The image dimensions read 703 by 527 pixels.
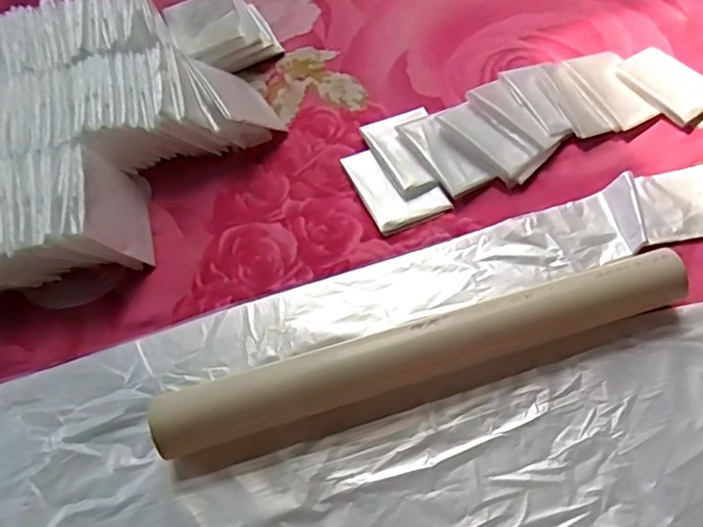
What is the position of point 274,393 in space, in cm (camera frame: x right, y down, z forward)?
(-4.7, 8.2, 38.4)

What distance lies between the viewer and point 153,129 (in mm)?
493

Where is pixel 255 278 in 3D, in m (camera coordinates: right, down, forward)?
(-0.070, 0.011, 0.463)

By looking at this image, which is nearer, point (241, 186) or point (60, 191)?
point (60, 191)

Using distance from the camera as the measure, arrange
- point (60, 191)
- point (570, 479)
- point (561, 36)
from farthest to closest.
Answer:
point (561, 36)
point (60, 191)
point (570, 479)

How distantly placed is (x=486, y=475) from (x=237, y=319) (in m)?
0.20

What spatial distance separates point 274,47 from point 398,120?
145 millimetres

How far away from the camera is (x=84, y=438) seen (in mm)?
408

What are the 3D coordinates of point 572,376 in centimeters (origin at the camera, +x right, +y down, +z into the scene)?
(15.1, 7.7, 39.5)

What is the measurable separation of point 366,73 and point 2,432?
400 millimetres

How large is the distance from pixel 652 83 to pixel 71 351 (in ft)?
1.68

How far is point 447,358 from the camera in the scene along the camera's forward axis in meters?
0.39

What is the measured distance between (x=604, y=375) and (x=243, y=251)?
0.28m

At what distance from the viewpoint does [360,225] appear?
478 millimetres

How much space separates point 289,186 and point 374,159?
7.4cm

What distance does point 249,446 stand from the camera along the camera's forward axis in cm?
38.3

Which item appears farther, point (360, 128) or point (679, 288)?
point (360, 128)

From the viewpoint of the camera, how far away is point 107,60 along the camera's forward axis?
1.715 feet

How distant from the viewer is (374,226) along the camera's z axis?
47.4 cm

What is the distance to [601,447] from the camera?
36.7cm

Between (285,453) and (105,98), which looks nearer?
(285,453)

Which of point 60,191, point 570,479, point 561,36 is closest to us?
point 570,479

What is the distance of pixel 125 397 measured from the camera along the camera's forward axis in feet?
1.37
